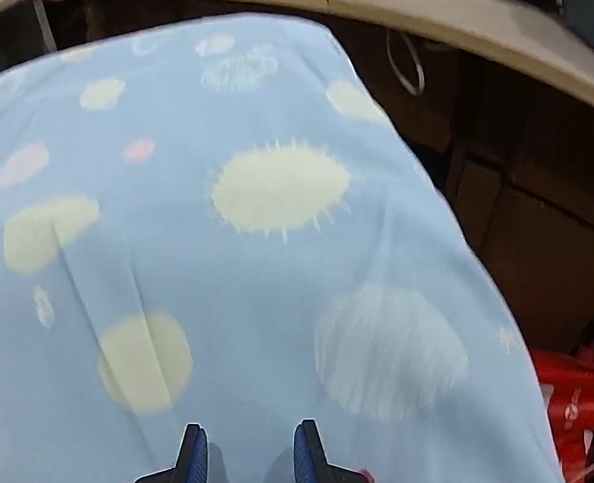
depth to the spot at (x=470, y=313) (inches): 5.7
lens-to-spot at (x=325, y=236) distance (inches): 6.8
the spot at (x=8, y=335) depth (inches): 5.8
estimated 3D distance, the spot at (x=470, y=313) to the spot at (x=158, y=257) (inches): 4.6
